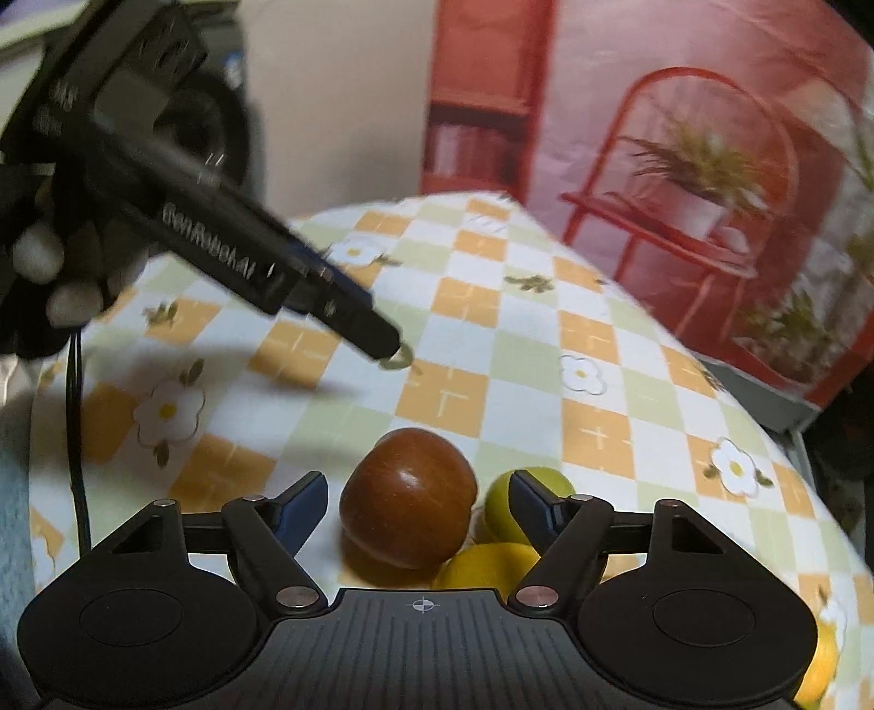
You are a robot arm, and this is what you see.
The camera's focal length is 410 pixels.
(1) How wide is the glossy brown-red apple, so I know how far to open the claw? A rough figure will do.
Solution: Somewhere near 56 mm.
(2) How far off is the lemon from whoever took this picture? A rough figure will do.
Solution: I'd estimate 148 mm.
